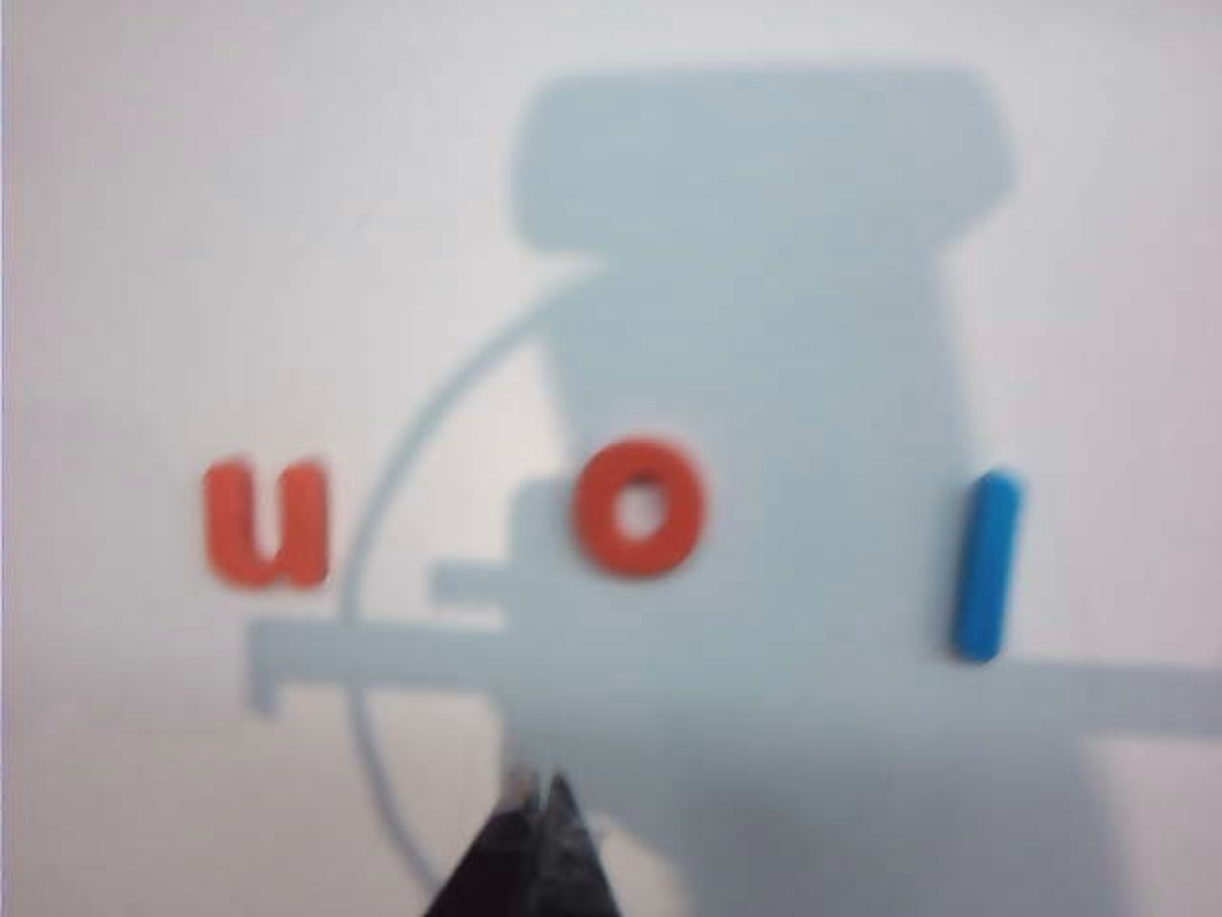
Suppose the light-blue bar at pixel [986, 566] leans over sideways onto the u-shaped magnet at pixel [230, 528]. Which side of the light-blue bar at pixel [986, 566] should be propped, left or right, camera's view? Answer in JSON. Answer: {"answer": "left"}
After a quarter turn to the right, which edge would the u-shaped magnet at pixel [230, 528] be closer to, the top or bottom? Answer in JSON. Answer: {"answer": "top"}
If the image centre were the origin and the x-axis pointed left, would the light-blue bar at pixel [986, 566]'s x value be positive or negative? Answer in JSON. Answer: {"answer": "negative"}
